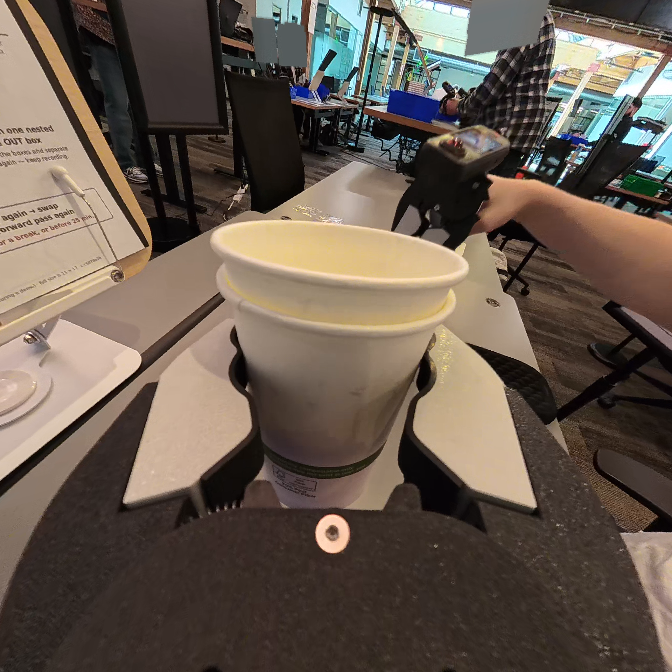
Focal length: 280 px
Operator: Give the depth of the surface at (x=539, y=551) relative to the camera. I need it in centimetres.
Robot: 5 centimetres.
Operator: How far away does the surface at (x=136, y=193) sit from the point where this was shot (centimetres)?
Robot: 233 centimetres.
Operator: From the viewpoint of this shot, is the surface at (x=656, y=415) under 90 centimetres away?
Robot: No.
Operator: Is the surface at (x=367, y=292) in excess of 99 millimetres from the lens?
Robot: No.
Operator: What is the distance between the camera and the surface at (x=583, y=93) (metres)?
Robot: 4.81 metres.
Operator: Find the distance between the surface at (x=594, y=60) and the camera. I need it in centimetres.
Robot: 468 centimetres.
